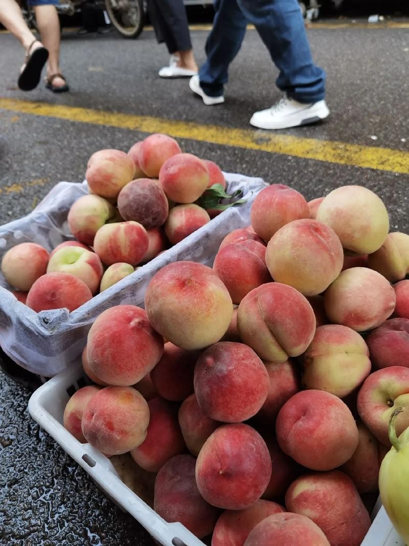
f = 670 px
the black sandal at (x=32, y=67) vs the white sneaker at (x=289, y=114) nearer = The white sneaker.
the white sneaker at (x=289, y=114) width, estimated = 0.1m.
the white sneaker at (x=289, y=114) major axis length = 0.3m.
